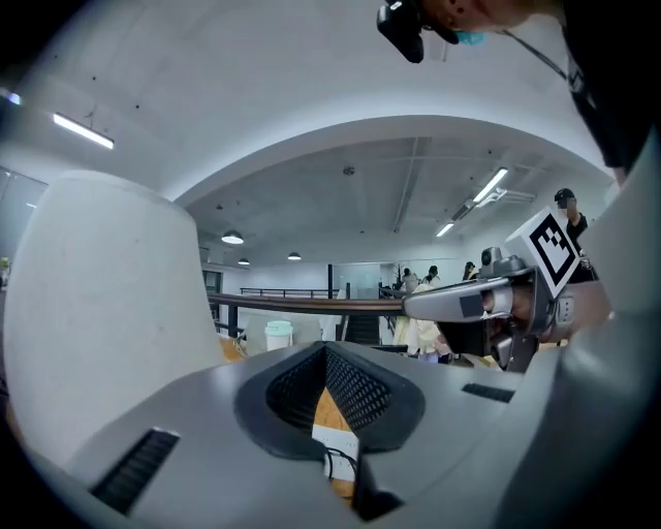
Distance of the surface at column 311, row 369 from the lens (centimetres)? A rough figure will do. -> Approximately 8 centimetres.
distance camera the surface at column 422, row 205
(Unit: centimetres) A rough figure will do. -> It's roughly 377 centimetres from the lens.
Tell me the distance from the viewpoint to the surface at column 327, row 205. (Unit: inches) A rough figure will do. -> Around 155 inches.
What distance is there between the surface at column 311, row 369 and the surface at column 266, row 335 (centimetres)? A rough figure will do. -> About 42 centimetres.
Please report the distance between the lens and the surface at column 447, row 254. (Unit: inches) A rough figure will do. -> That's 196 inches.
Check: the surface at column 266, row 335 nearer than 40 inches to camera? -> Yes
